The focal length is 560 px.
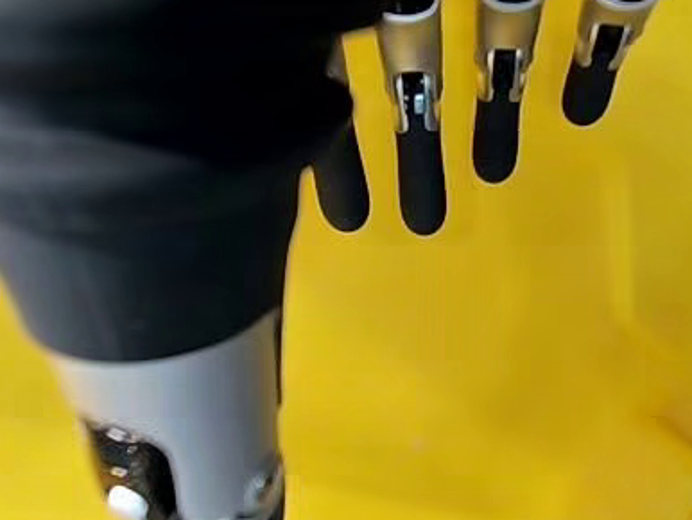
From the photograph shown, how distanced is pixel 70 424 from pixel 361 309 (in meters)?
0.090

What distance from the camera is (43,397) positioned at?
16.0cm

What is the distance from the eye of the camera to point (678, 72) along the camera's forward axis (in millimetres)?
195

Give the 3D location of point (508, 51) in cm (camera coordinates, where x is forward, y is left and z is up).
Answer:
(12.7, -3.8, 4.9)

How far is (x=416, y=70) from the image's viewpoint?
12.9cm

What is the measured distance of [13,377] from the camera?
0.159 meters

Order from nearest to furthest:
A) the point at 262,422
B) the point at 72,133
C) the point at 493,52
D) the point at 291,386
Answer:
the point at 72,133 → the point at 262,422 → the point at 493,52 → the point at 291,386

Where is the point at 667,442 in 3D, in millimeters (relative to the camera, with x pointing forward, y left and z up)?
(234, -138, -78)

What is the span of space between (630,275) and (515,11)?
0.480 feet

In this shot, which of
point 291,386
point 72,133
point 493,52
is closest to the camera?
point 72,133

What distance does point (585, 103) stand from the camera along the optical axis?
146mm

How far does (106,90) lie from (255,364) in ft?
0.112

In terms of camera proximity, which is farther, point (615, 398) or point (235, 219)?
point (615, 398)

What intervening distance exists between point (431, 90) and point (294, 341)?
96 millimetres

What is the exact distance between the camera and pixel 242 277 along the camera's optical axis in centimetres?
5.9

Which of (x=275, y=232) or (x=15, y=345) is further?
(x=15, y=345)

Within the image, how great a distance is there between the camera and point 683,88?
19.9 centimetres

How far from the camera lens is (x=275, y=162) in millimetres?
55

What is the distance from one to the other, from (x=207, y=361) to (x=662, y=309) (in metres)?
0.229

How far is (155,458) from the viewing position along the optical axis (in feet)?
0.220

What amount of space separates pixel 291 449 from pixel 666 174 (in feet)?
0.574

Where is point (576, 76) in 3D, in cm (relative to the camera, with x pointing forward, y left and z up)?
(14.1, -6.0, 4.8)

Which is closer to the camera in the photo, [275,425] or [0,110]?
[0,110]
